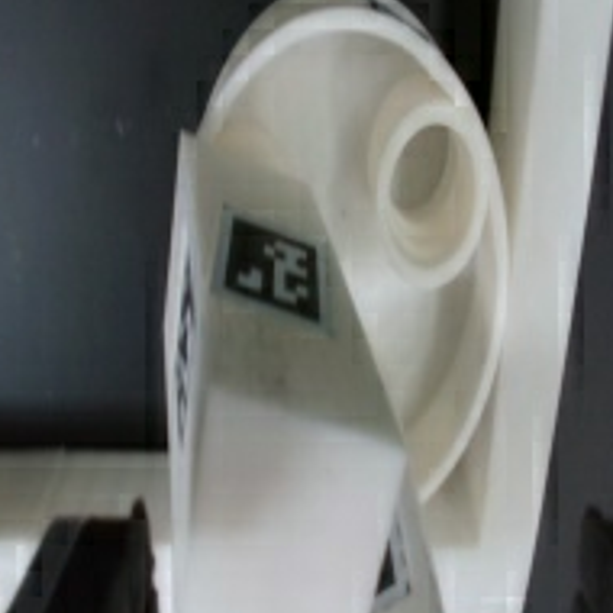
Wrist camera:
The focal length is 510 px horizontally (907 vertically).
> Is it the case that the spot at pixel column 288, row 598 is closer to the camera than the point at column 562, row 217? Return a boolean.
true
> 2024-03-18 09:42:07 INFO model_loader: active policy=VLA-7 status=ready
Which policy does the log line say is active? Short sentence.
The active policy is VLA-7.
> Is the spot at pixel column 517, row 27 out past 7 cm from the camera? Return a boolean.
true
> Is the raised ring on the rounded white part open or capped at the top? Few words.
Open at the top
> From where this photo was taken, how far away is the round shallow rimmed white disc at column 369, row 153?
Seen from the camera, the round shallow rimmed white disc at column 369, row 153 lies at a depth of 16.0 cm.
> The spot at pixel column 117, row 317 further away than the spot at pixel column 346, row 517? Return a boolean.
true
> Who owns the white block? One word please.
Unknown
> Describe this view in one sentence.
A close-up of a white angular block with black-and-white square markers, next to a rounded, rimmed white part with a raised ring in it, against a dark background.
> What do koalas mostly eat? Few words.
Eucalyptus leaves
